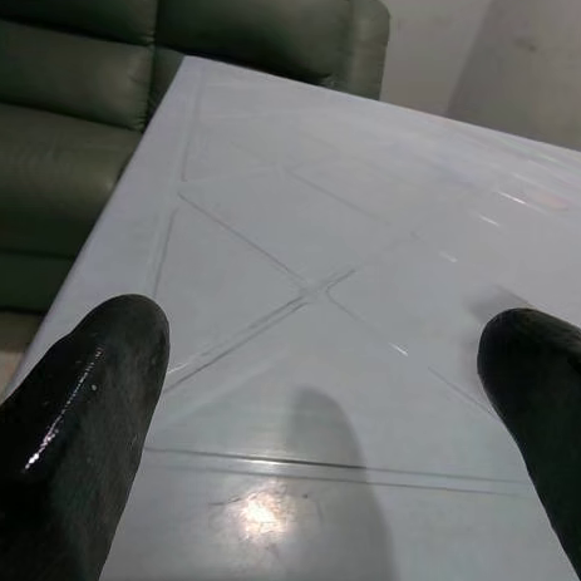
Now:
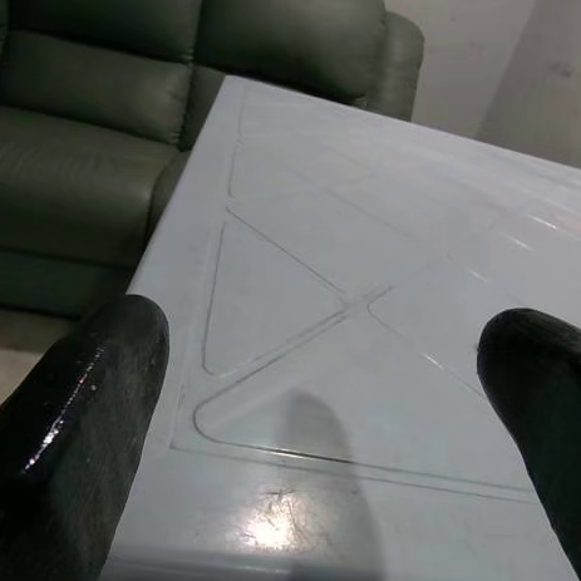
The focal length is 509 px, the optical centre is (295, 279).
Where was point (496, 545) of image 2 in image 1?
[461, 544]
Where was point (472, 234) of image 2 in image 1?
[438, 211]
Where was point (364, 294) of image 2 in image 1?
[324, 278]
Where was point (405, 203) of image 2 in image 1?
[370, 182]
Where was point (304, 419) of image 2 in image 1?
[254, 418]
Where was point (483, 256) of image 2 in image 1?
[450, 234]
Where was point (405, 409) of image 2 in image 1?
[366, 401]
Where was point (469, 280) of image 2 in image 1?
[435, 259]
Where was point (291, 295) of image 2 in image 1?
[245, 283]
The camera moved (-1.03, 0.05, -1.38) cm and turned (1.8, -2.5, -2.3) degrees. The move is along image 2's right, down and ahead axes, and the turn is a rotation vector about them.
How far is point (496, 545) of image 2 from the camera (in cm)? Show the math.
Same point in image 1: (461, 544)
Lens distortion: small
Without the rotation = (461, 544) rotated by (-1.8, 2.5, 2.3) degrees = (478, 576)
Shift in y = 576 - 545 = 31 px
Pixels from centre = 576 - 279 = 297 px
Depth = (focal length * move down - pixels from centre * move ahead) / shift = (509 * 0.05 - 297 * (-1.38)) / 31 = (25.45 - (-409.86)) / 31 = 435.31 / 31 = 14.0 cm
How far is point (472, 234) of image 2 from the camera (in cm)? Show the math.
Same point in image 1: (438, 211)
Lens distortion: small
Without the rotation = (438, 211) rotated by (-1.8, 2.5, 2.3) degrees = (464, 233)
Shift in x = 464 - 472 = -8 px, too small to triangulate
Depth by eye: about 38.8 cm
